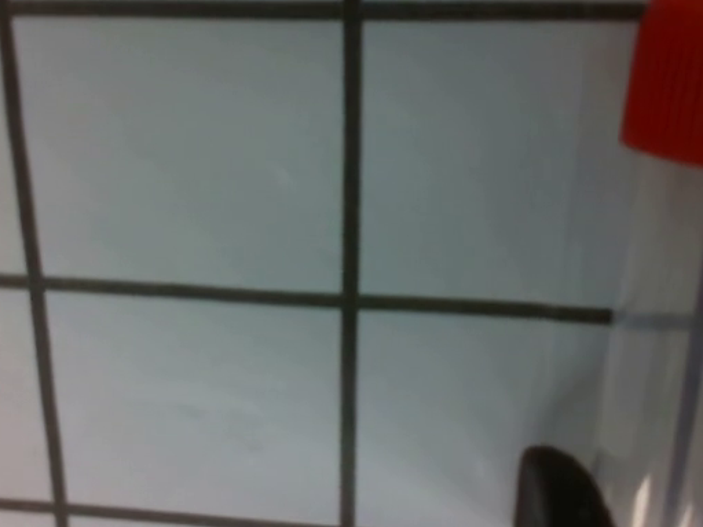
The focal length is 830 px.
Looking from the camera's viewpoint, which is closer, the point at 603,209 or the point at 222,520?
the point at 603,209

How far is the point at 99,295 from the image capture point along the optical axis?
14.2 centimetres

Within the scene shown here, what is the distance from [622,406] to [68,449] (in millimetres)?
99

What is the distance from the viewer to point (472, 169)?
0.13m

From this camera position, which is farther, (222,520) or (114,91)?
(222,520)

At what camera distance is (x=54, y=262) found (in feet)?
0.47

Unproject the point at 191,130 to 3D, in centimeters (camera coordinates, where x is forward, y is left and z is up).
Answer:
(13.2, 2.5, 2.1)

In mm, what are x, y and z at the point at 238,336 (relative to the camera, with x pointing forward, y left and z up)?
(142, 19, -13)

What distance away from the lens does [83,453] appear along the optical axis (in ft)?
0.50

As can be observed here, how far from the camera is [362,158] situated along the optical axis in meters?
0.13

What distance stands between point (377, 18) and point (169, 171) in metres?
0.04

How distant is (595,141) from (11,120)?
0.09 m

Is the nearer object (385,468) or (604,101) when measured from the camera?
(604,101)

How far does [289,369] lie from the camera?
0.14 m

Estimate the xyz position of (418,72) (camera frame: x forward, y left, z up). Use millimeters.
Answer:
(125, -10, 29)

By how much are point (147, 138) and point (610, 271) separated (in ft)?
0.25

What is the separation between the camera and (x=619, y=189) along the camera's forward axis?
0.13 metres

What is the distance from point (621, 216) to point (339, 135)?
4.5 cm

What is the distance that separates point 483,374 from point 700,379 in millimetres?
33

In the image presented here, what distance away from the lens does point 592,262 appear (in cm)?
13.2

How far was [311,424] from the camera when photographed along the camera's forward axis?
146 millimetres
